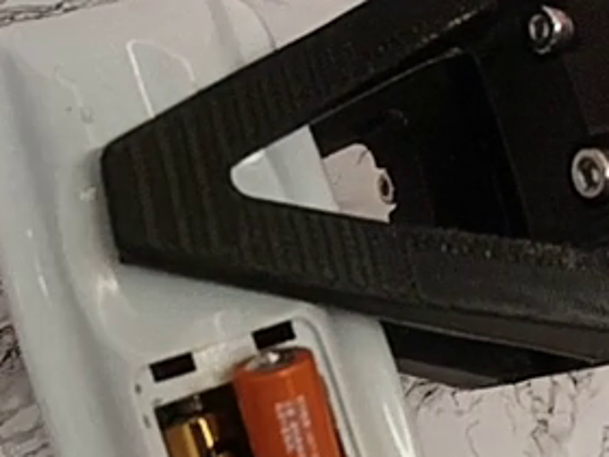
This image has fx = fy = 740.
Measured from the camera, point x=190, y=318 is 9 centimeters away.
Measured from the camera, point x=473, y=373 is 13 centimeters away.
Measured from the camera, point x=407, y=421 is 10 centimeters away.
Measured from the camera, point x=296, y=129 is 9 centimeters away.
